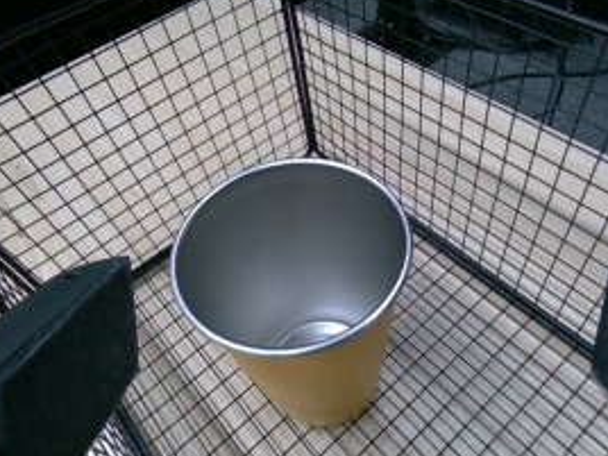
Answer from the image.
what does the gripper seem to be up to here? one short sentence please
it seems to be reaching into a wire basket to pick up a cup.
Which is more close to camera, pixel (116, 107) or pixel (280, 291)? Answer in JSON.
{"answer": "pixel (280, 291)"}
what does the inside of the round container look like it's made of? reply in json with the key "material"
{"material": "metal"}
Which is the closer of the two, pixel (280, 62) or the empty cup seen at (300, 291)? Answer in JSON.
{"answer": "empty cup seen at (300, 291)"}
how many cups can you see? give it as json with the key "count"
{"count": 1}
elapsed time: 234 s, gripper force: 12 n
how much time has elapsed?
234 s
